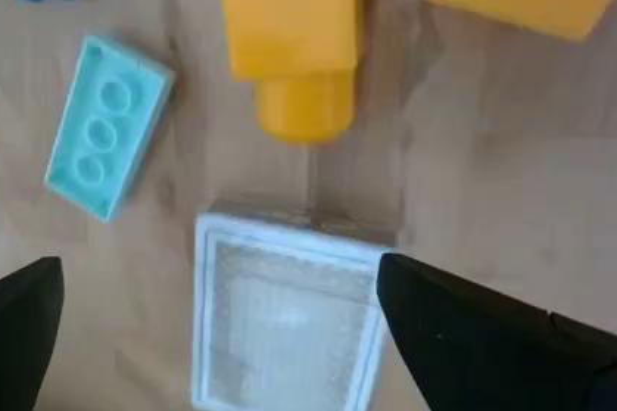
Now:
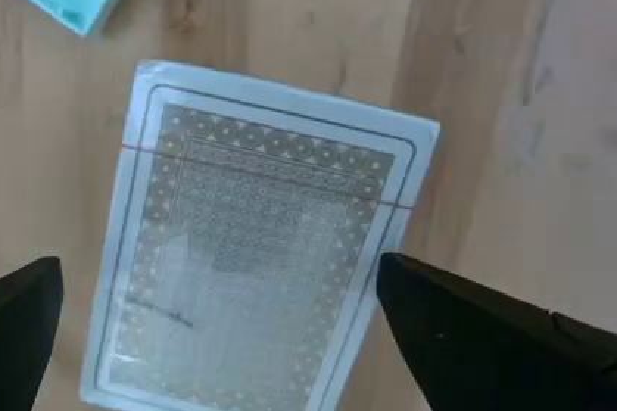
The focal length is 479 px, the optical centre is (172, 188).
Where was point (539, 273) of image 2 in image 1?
hidden
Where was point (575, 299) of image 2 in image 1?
hidden
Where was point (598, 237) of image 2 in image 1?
hidden
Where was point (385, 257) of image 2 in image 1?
on the gripper
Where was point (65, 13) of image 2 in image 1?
[101, 200]
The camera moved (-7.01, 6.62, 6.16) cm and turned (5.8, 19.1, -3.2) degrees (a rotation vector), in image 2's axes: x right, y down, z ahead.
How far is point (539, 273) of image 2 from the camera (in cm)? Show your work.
Match in image 1: hidden, so can't triangulate
Estimated depth ≈ 13.3 cm
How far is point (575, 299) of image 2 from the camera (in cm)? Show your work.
Match in image 1: hidden, so can't triangulate
Estimated depth ≈ 13.4 cm
